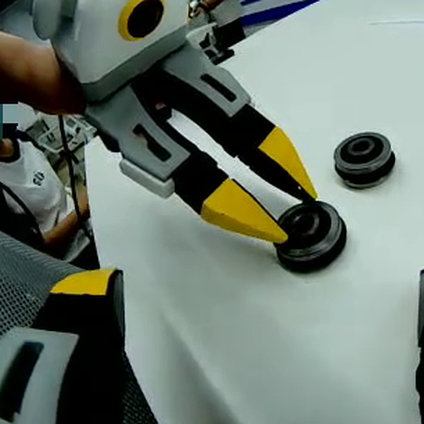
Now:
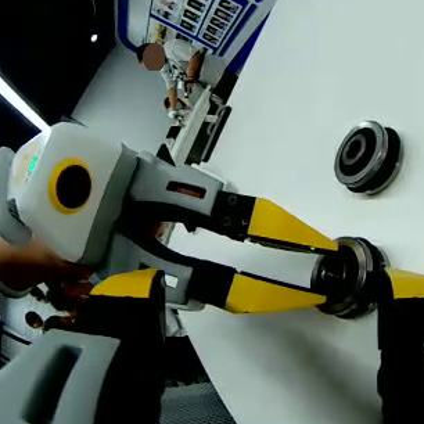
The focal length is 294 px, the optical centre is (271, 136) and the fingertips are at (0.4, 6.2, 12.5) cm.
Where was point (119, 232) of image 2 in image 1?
[132, 86]
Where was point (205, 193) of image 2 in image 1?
[235, 99]
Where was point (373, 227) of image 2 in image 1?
[345, 210]
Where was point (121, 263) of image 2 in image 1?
[118, 113]
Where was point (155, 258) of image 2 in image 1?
[157, 127]
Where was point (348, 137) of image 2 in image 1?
[360, 135]
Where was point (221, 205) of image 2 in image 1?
[241, 115]
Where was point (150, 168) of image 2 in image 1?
[192, 53]
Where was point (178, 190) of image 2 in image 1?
[210, 83]
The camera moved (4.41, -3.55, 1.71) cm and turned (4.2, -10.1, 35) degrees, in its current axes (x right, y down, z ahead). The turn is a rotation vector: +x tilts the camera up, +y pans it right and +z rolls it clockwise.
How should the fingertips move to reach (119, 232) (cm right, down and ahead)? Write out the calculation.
In image 1: (132, 86)
Lens distortion: too large to triangulate
Depth by eye ≈ 15.0 cm
Right of the camera ≈ -8.9 cm
Down from the camera ≈ 5.6 cm
From the fingertips = (right, down, depth) - fingertips = (-8.9, 5.6, 15.0) - (0.4, 6.2, 12.5) = (-9.3, -0.6, 2.5) cm
Would closing now pinch that exact spot? no
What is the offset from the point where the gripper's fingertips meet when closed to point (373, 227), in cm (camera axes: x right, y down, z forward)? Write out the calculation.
In image 1: (345, 210)
Lens distortion: noticeable, but triangulation still works here
Corrected for the turn = (345, 210) rotated by (-4.2, 10.1, -35) degrees = (441, 161)
Parallax in x = 441 - 373 = 68 px
Pixels from centre = 441 - 271 = 170 px
Depth = (focal length * move right - pixels from centre * move ahead) / parallax = (294 * 4.41 - 170 * 1.71) / 68 = (1296.54 - 290.7) / 68 = 1005.84 / 68 = 14.8 cm
Right of the camera ≈ 5.6 cm
Down from the camera ≈ 5.0 cm
From the fingertips = (right, down, depth) - fingertips = (5.6, 5.0, 14.8) - (0.4, 6.2, 12.5) = (5.2, -1.2, 2.3) cm
Would closing now pinch that exact spot? no
